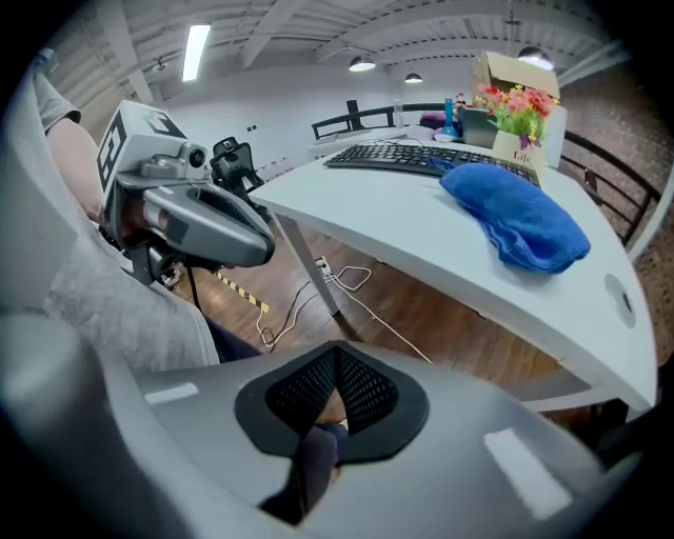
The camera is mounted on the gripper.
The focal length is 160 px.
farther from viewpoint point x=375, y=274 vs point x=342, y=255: Point x=342, y=255.
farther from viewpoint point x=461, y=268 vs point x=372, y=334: Point x=372, y=334.
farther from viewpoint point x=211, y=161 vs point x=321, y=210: Point x=211, y=161.
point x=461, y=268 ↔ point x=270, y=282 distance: 129.2 centimetres.
